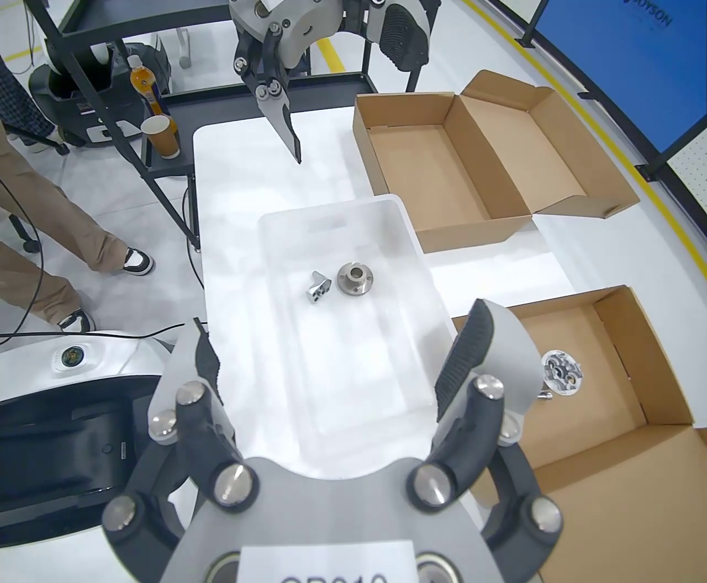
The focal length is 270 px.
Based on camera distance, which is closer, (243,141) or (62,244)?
(243,141)

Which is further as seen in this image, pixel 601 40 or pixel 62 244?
pixel 601 40

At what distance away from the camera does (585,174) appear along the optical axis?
1.614 feet

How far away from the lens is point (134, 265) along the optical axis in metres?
0.92

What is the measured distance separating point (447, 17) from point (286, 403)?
310.3 cm

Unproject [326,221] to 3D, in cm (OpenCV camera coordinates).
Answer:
(-2.9, -9.7, 38.4)

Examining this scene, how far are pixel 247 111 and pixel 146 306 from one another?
2.462ft

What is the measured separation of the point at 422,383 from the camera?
36.1 cm

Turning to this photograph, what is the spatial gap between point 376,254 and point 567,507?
37.8cm

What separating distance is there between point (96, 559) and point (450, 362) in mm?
769

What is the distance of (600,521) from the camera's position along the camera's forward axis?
0.24m

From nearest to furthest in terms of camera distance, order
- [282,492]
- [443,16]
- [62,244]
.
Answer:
[282,492] < [62,244] < [443,16]

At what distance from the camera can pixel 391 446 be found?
0.33m

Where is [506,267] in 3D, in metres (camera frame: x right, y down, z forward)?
(0.273, -0.036, 0.439)

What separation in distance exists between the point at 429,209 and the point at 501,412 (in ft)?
1.48

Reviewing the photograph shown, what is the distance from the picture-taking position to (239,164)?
1.592 ft

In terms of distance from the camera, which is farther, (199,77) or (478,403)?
(199,77)

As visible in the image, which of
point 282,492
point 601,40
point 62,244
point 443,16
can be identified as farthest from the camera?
point 443,16

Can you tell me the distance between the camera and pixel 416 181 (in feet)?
1.63

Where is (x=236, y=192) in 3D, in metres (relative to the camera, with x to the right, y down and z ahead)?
(-0.193, -0.169, 0.461)

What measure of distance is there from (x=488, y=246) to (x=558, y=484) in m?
0.34

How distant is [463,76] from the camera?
5.489 feet

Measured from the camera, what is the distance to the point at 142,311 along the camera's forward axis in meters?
0.92
